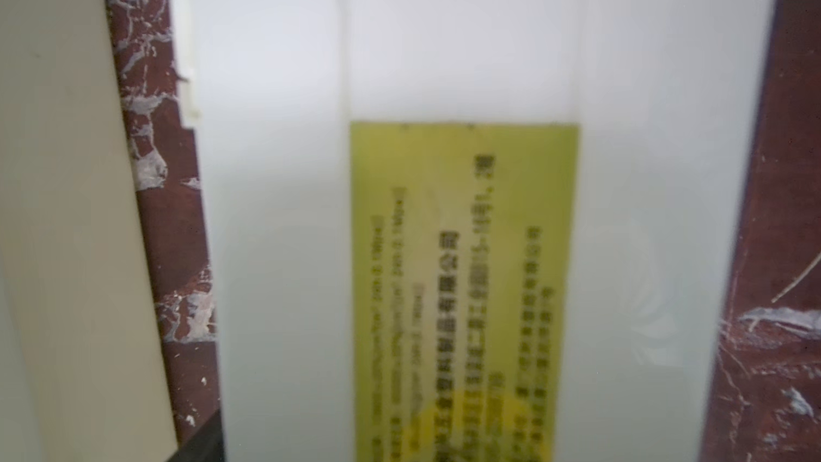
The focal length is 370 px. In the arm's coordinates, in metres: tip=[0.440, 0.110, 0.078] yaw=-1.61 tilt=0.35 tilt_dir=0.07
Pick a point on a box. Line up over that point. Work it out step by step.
Box: pixel (464, 46)
Going straight down, the gripper lands at: (421, 306)
Gap right in the image ~ 0.007 m
Gap up in the image ~ 0.074 m
Image right, in the arm's axes = (cos(yaw), sin(yaw)) = (cos(-1.61), sin(-1.61)) = (-0.039, -0.999)
Image up, in the arm's axes = (-sin(yaw), cos(yaw)) = (0.999, -0.039)
Move = gap right * image right + gap up * image up = 0.007 * (-0.039, -0.999) + 0.074 * (0.999, -0.039) = (0.074, -0.010) m
New position = tip + move = (0.440, 0.110) + (0.074, -0.010) = (0.514, 0.100) m
Distance to move = sqrt(0.074**2 + (-0.010)**2) = 0.075 m
Lined up to begin with (within 0.02 m)? 0.075 >= 0.02, so no
